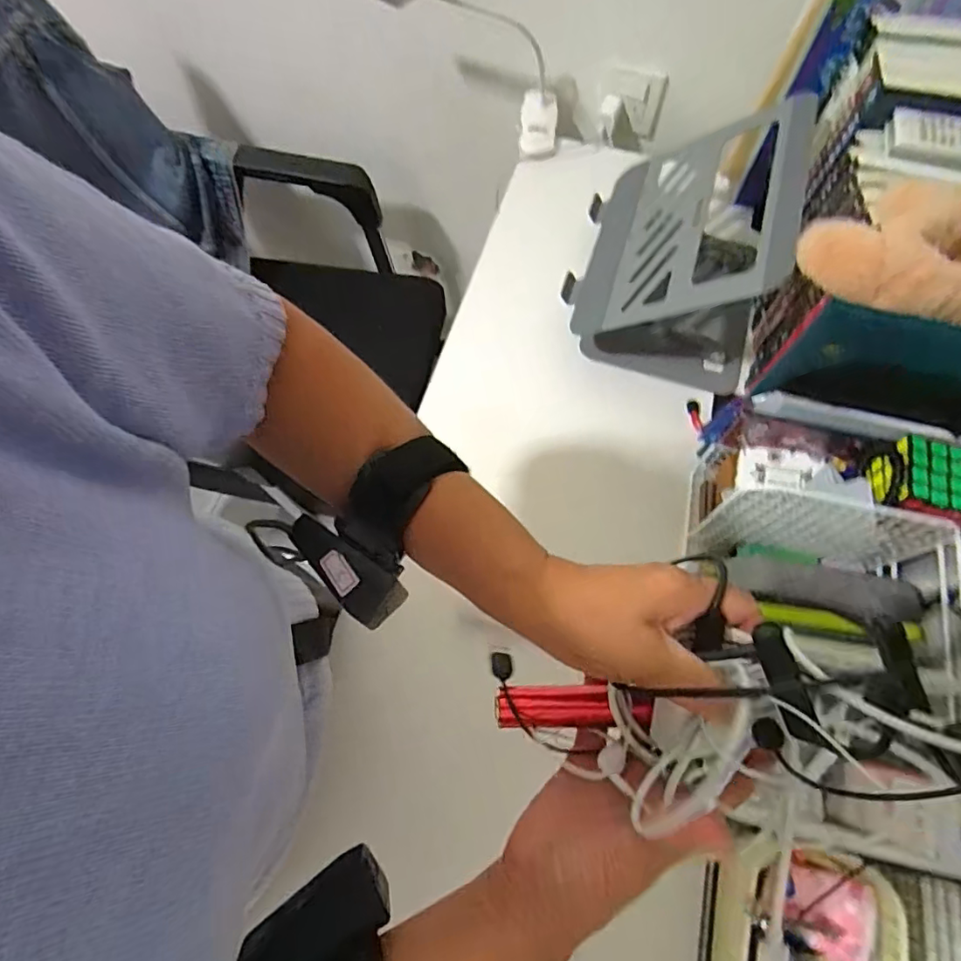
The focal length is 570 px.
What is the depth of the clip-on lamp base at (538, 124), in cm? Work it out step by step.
Edge pixels: (538, 88), (534, 159)
Physical size ≈ 10.1 cm
Apparent size = √((538 - 534)² + (159 - 88)²) = 71 px
Depth = focal length × physical size / apparent size = 570 × 10.1 / 71 = 81.1 cm
